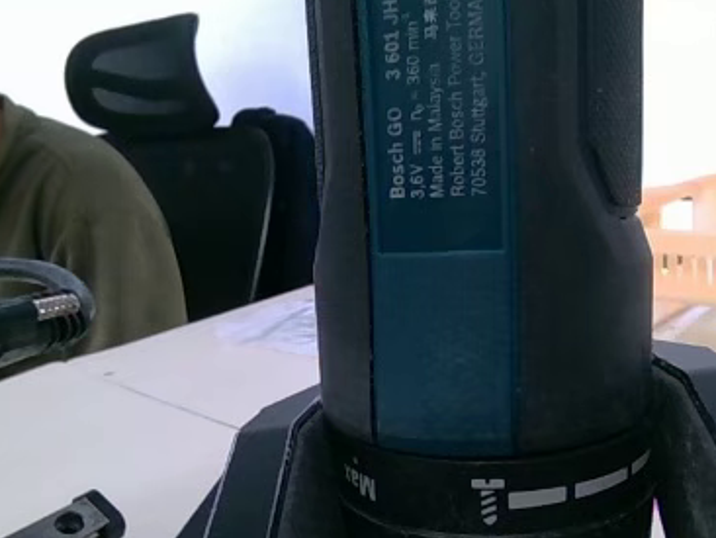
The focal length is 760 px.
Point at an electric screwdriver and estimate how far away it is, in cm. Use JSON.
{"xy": [476, 10], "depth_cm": 6.6}
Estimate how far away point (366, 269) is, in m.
0.075
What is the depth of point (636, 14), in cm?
7.2
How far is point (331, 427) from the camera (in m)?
0.084
